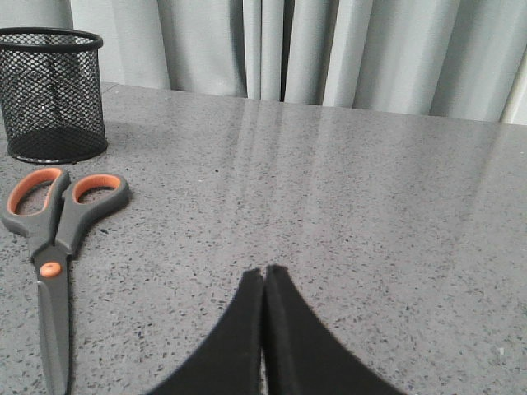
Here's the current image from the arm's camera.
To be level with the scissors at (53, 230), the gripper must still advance 0.124 m.
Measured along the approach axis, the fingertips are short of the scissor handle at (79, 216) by 0.138 m.
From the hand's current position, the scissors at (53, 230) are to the left.
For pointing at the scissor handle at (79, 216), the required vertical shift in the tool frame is down.
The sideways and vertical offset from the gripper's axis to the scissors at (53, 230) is 0.127 m left and 0.039 m down.
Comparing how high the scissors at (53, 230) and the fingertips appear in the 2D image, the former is higher.
